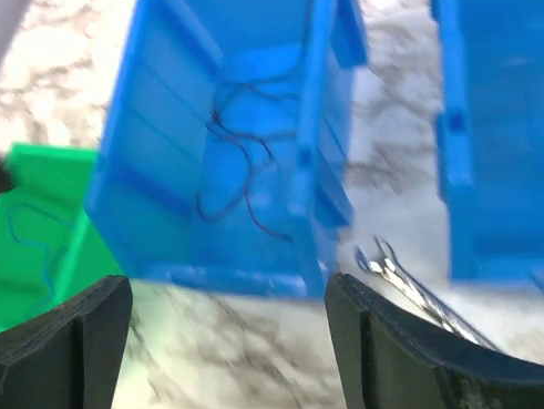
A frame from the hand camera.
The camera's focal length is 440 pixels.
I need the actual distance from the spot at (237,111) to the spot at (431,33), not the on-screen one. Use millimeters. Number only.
167

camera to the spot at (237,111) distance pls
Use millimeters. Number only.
390

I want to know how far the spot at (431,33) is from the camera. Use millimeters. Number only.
352

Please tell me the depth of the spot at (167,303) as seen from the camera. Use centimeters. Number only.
35.8

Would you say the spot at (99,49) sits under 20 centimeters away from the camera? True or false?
False.

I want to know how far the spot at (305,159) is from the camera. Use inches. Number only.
9.0

